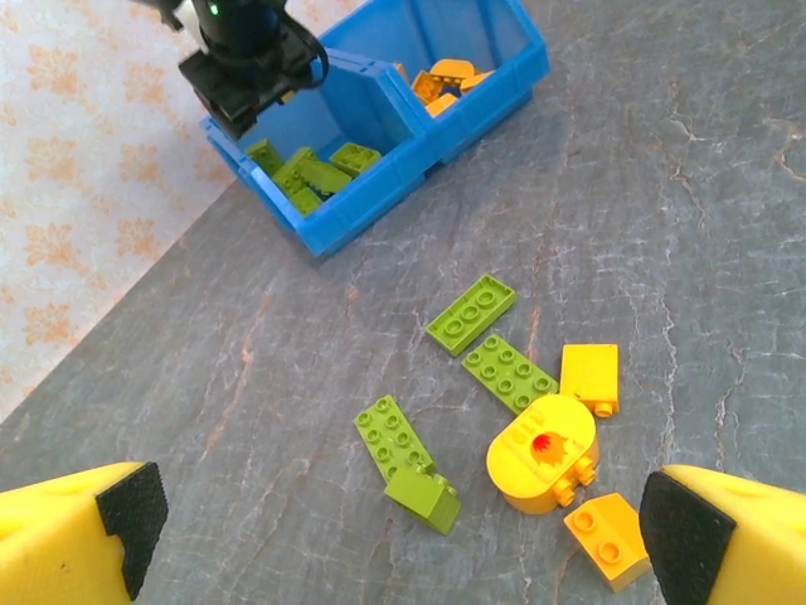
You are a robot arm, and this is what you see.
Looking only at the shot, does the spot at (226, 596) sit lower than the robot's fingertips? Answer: Yes.
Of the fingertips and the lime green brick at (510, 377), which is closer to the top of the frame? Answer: The lime green brick at (510, 377).
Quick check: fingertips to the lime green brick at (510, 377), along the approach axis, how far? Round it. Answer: 0.20 meters.
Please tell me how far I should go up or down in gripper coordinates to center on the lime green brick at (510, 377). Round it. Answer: 0.11 meters down.
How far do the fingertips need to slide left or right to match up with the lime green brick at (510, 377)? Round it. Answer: 0.07 meters to the right.
